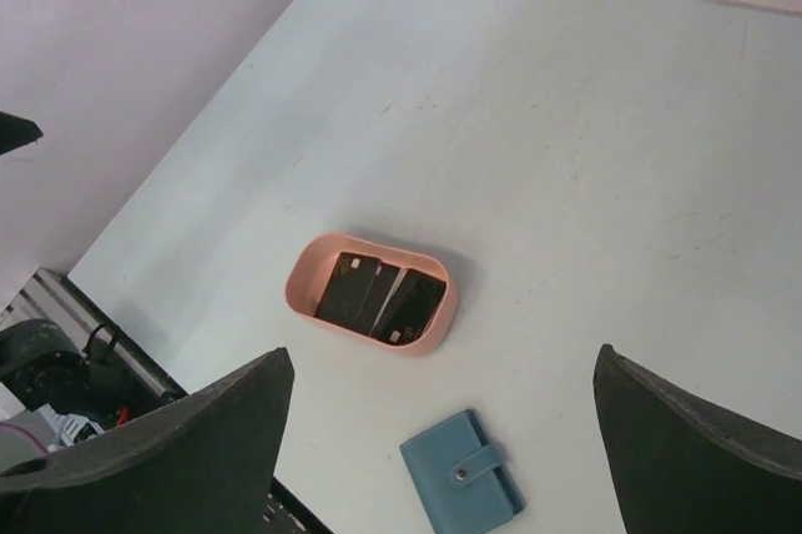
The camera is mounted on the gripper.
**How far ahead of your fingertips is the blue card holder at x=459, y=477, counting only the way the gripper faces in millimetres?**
Approximately 94 mm.

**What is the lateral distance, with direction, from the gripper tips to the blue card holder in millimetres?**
13 mm right.

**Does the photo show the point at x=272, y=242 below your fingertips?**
No.

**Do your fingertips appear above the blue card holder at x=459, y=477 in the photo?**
Yes.

